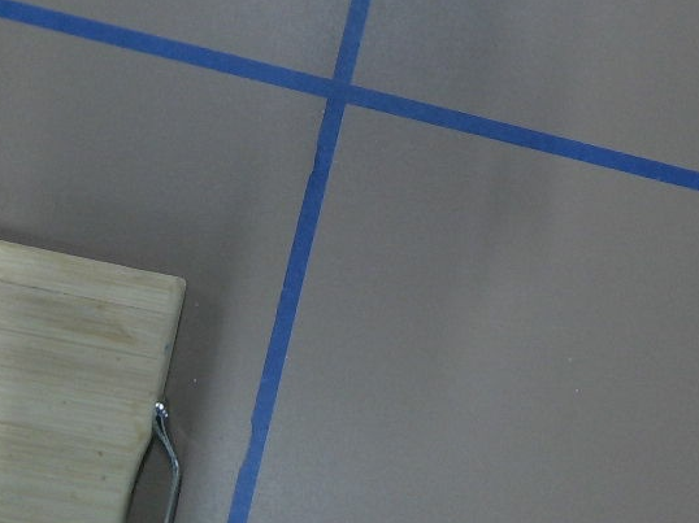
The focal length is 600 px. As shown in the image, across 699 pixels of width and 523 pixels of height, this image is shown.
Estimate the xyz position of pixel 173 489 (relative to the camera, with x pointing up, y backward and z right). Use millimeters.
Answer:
(-118, -310, -91)

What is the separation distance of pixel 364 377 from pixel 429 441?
0.05 m

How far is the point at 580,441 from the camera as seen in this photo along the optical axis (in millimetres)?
337

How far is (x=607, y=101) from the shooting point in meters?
0.34

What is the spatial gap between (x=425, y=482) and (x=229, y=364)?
125mm

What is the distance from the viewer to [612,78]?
0.34 meters

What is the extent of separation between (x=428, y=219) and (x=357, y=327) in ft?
0.23

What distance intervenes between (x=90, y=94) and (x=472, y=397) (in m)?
0.26

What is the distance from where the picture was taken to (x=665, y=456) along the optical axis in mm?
341

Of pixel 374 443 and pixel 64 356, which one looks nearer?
pixel 64 356

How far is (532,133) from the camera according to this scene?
33.6 cm

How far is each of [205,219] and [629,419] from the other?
0.26 meters

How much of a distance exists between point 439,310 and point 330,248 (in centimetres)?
6.9

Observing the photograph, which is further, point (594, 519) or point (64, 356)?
point (594, 519)

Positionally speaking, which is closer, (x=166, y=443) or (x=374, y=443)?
(x=166, y=443)

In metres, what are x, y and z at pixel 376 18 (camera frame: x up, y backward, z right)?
(0.133, -0.330, 0.015)

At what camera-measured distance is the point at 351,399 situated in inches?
12.84

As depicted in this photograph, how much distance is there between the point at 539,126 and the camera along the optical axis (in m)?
0.34

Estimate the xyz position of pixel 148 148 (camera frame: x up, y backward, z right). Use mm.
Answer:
(60, -318, -106)

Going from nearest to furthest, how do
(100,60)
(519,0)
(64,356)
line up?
1. (64,356)
2. (100,60)
3. (519,0)

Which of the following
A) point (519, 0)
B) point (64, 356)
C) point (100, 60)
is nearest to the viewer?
point (64, 356)

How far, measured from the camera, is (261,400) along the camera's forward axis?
1.056ft

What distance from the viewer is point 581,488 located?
33.7 centimetres
